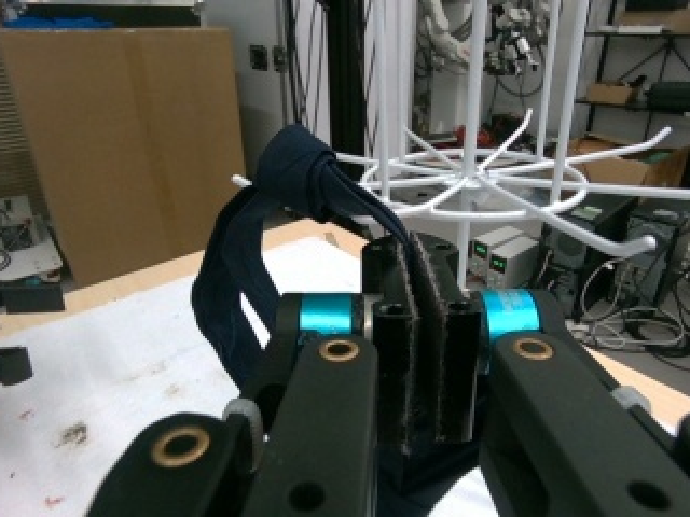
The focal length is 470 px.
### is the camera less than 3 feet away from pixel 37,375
Yes.

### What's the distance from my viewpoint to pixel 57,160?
Approximately 5.3 feet.

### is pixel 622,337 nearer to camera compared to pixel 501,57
Yes.

